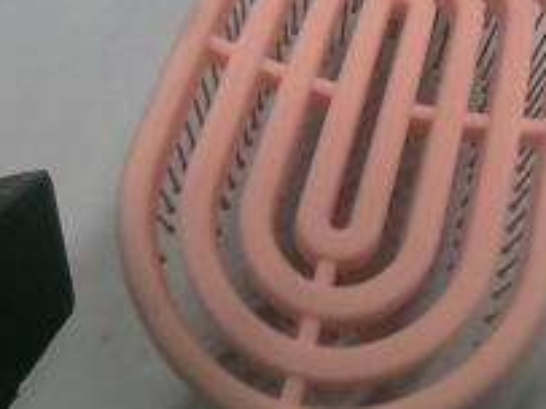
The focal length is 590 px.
Which is at less depth: the spot at (1, 65) or the spot at (313, 275)?
1) the spot at (313, 275) 2) the spot at (1, 65)
1) the spot at (313, 275)
depth from camera for the brush at pixel (356, 173)
1) 7.9 in 2) 4.2 in 3) 14.6 in 4) 2.3 in
2) 4.2 in
So how far away from us is the spot at (342, 184) in this picture?
1) 7.4 in 2) 4.1 in
2) 4.1 in
does the spot at (544, 49) exceed 3 in in distance from the camera
1) No 2) Yes
2) Yes
Compute the depth of the spot at (375, 375) in camera coordinates.
1) 1.5 in 2) 2.3 in 3) 3.6 in
3) 3.6 in
The spot at (313, 275) is how far from the brush at pixel (356, 173)?
1) 0.8 in 2) 1.7 in
1) 0.8 in
Taking depth into account, what's the distance between the spot at (544, 49) and the spot at (259, 351)?
1) 1.3 in 2) 3.1 in 3) 5.0 in 4) 2.0 in
2) 3.1 in
